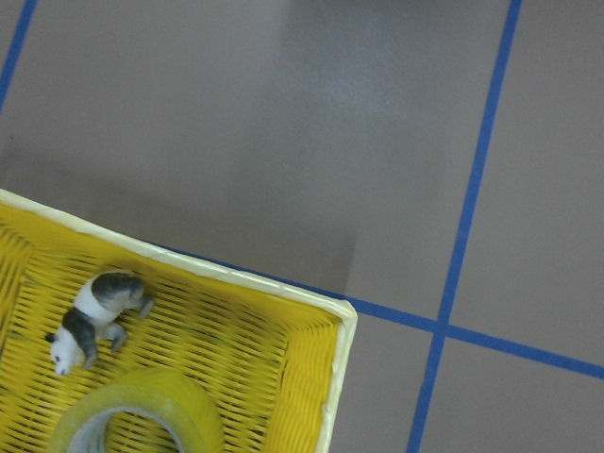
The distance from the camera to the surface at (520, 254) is 0.367 metres.
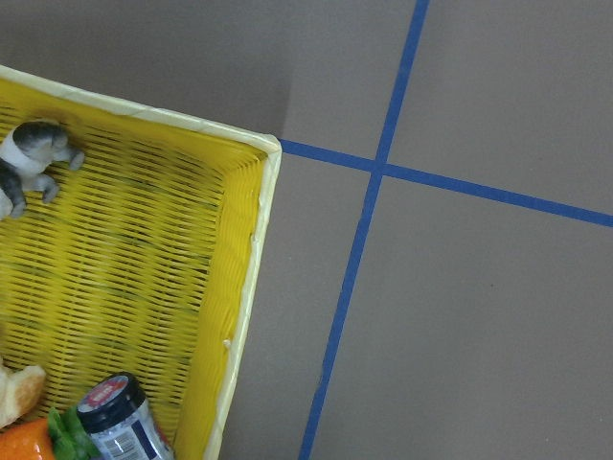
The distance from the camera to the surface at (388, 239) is 0.378 metres.
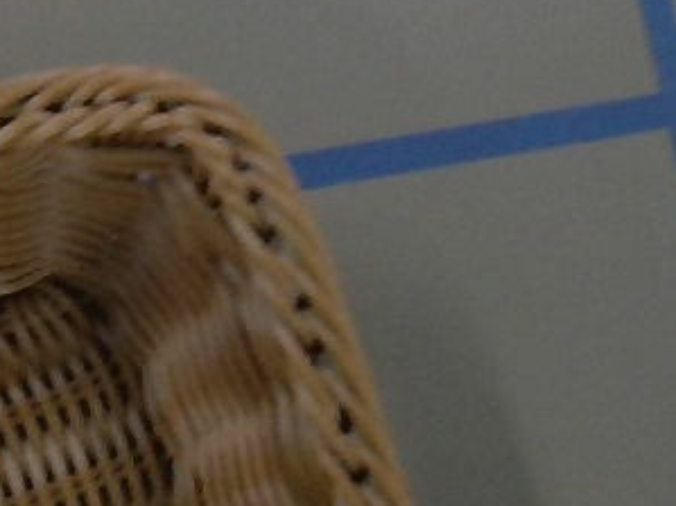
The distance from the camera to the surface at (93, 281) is 0.242 metres.
